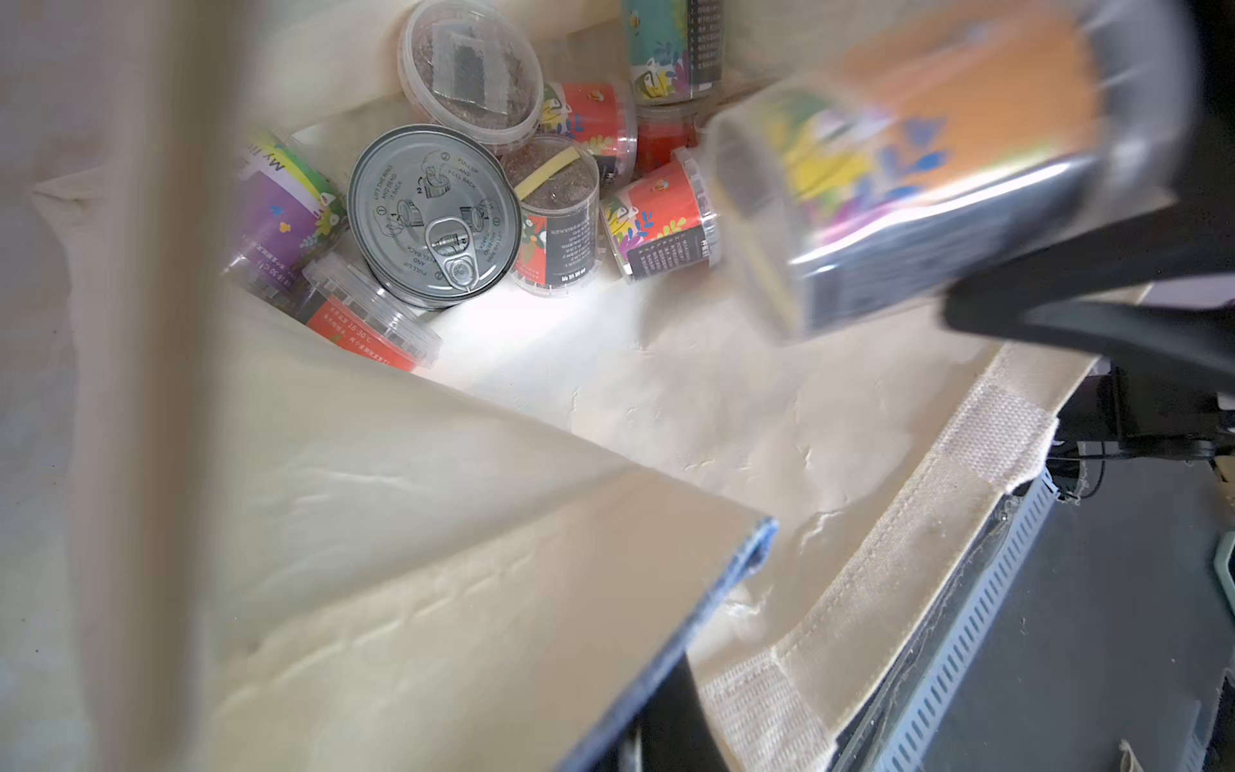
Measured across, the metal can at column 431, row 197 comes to three inches.
